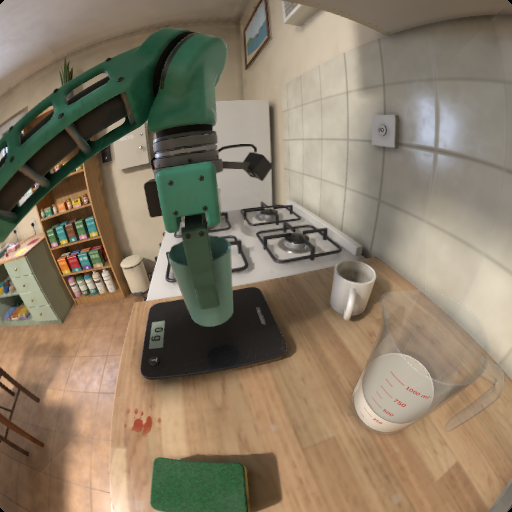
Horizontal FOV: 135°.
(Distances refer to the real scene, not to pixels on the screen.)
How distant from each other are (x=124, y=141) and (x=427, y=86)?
6.293 feet

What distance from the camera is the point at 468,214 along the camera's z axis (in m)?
0.247

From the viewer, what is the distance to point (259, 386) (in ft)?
0.830

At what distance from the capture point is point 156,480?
4.44 inches

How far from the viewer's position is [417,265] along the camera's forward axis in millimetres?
393

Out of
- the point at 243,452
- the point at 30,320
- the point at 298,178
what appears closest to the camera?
the point at 243,452

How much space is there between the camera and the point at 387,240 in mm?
480

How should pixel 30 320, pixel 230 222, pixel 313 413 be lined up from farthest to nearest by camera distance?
pixel 30 320 → pixel 230 222 → pixel 313 413

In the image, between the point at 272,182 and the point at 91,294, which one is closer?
the point at 272,182

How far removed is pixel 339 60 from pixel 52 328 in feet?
8.984

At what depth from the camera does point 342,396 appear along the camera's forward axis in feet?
0.741

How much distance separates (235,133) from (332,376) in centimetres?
113.8

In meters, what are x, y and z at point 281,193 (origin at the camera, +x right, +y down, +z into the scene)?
(0.143, -0.350, 1.174)

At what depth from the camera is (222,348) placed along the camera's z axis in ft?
0.959

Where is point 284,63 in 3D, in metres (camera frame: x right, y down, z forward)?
(0.137, -0.923, 0.743)

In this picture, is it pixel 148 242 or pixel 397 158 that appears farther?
pixel 148 242

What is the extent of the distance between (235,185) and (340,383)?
1099 mm

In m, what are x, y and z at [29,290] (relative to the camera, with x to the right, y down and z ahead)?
(-2.042, 0.311, 1.164)

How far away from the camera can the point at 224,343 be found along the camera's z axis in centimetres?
30.1

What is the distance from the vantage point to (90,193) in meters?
1.314

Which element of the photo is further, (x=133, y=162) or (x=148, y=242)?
(x=148, y=242)

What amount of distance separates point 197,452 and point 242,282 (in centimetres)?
37.3

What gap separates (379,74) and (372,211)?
14.55 inches
